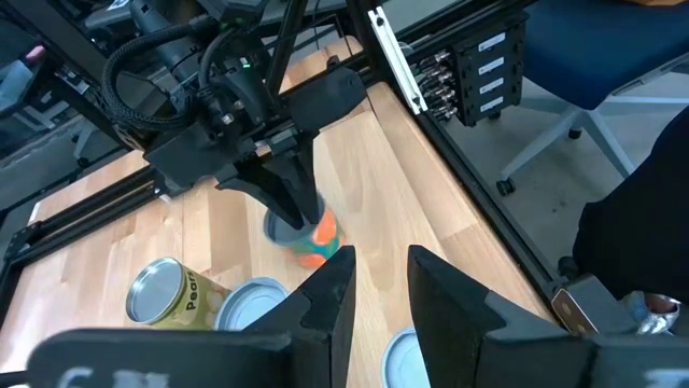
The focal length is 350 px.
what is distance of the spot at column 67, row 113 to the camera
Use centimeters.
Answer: 240.2cm.
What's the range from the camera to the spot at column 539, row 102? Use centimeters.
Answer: 130.8cm.
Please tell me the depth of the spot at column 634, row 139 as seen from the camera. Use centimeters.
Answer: 118.8cm.
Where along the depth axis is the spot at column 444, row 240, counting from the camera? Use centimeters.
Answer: 37.6cm.
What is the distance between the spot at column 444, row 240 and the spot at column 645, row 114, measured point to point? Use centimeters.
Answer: 132.5cm.
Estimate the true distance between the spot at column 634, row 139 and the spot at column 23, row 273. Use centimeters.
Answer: 169.9cm.
